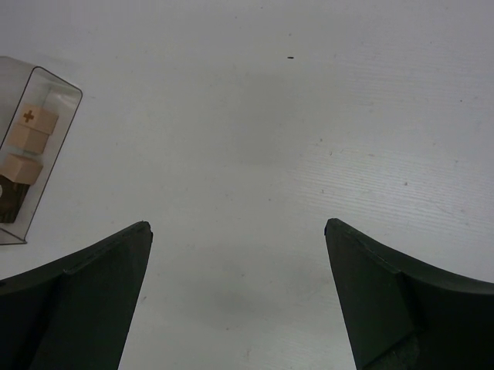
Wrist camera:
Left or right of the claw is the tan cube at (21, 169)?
My answer: left.

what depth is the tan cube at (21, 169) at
About 40 cm from the camera.

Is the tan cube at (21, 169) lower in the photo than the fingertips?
No.

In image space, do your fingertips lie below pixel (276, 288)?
No.

